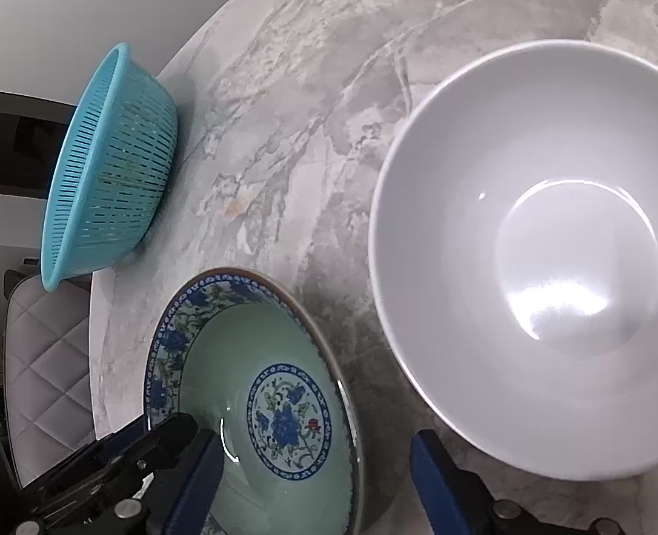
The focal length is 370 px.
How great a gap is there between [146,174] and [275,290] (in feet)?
0.710

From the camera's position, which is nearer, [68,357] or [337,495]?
[337,495]

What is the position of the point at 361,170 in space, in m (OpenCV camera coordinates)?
(0.016, -0.048, 0.176)

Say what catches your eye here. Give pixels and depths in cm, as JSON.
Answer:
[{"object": "white bowl", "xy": [574, 261], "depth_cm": 11.0}]

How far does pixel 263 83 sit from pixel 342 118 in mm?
94

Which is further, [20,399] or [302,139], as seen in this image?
[20,399]

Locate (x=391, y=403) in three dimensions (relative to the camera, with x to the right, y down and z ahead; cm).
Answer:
(2.7, 5.5, 14.5)

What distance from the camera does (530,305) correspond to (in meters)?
0.118

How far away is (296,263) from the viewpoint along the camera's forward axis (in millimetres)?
193

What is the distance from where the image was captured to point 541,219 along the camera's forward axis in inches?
4.72

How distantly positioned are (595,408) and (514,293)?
55mm

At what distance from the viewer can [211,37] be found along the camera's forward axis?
0.329 meters

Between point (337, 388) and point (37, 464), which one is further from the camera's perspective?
point (37, 464)

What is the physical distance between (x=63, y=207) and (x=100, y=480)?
38.7cm

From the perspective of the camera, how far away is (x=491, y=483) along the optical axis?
0.111 meters

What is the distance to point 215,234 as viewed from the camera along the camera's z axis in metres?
0.246

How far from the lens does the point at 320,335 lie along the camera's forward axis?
0.359ft

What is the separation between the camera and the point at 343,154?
185 millimetres
